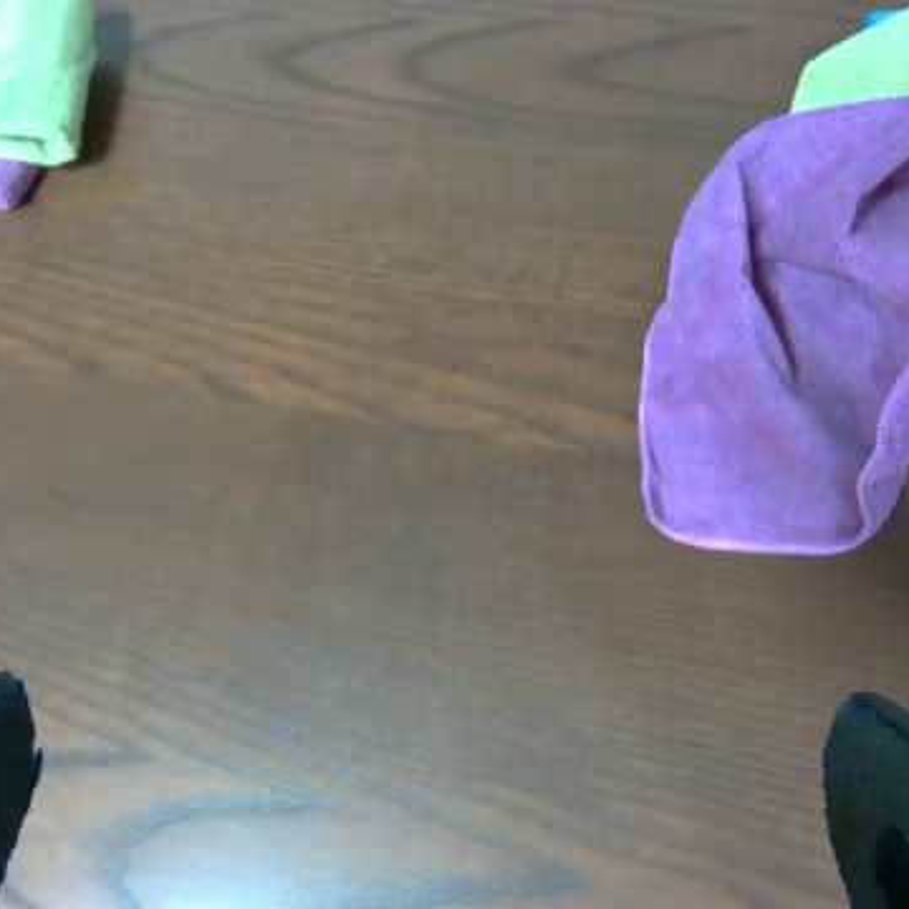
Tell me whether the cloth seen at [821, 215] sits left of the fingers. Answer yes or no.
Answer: No.
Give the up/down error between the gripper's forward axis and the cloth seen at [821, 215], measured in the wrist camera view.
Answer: Up by 0.7 inches.
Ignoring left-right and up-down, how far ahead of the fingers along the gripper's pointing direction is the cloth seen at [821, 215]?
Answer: 11.4 inches.
